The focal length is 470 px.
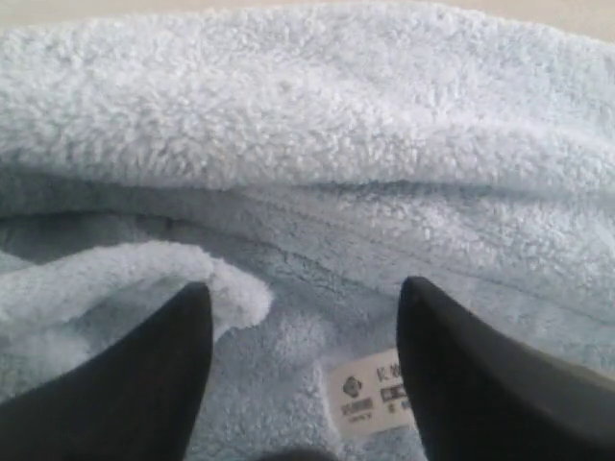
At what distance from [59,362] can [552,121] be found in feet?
0.58

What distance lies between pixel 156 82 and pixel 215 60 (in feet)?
0.07

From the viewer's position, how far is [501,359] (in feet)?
0.26

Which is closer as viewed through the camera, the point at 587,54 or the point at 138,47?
the point at 138,47

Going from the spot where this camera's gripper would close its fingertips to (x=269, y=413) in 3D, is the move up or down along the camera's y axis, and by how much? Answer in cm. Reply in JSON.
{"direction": "down", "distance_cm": 2.9}

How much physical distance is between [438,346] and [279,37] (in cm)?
10.2

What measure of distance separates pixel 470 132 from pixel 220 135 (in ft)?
0.23

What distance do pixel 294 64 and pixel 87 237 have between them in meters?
0.09

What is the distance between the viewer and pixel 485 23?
0.17 m

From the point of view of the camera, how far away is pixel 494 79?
0.16 meters

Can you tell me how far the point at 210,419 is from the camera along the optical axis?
140 millimetres

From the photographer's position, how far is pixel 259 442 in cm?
13.7

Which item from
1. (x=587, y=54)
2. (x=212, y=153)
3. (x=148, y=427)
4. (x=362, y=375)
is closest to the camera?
(x=148, y=427)

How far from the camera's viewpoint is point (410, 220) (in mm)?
142

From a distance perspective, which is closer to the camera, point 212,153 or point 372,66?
point 212,153

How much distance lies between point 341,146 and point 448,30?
0.07 metres

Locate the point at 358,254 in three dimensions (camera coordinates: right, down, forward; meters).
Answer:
(0.017, 0.014, 0.147)

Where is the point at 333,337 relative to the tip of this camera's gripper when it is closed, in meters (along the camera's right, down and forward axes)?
(0.008, 0.010, 0.034)

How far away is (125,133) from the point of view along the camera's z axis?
0.11 m

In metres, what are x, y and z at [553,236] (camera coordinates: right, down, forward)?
(0.077, 0.009, 0.148)

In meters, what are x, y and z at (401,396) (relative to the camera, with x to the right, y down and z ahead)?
(0.029, 0.056, 0.143)

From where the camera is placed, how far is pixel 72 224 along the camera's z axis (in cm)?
15.2

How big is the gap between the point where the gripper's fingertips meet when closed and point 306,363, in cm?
3.3

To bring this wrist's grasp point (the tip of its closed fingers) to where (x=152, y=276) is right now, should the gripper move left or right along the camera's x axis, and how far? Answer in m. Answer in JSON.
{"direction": "left", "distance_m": 0.041}

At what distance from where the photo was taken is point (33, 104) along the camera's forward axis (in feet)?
0.36

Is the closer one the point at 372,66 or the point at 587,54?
the point at 372,66

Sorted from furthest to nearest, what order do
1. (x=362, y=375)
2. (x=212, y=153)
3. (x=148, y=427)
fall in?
(x=362, y=375) → (x=212, y=153) → (x=148, y=427)
